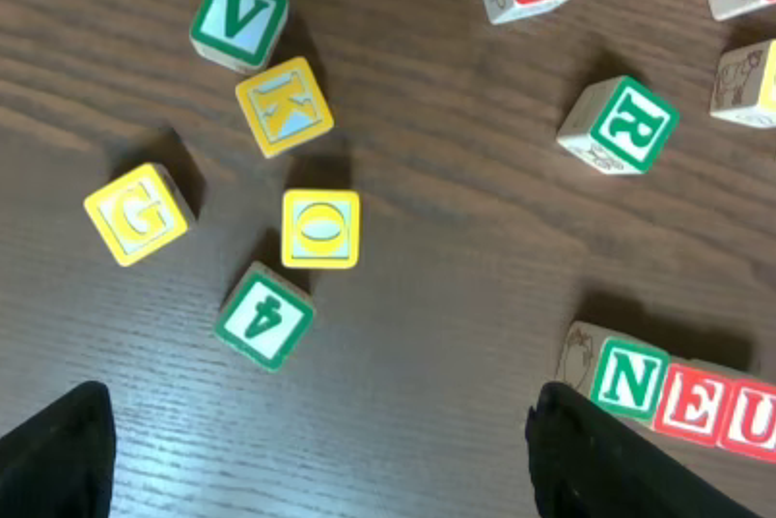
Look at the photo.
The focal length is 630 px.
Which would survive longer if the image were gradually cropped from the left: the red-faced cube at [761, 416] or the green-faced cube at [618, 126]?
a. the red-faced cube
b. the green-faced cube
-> a
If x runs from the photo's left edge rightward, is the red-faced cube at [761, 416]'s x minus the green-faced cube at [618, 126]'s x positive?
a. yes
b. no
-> a
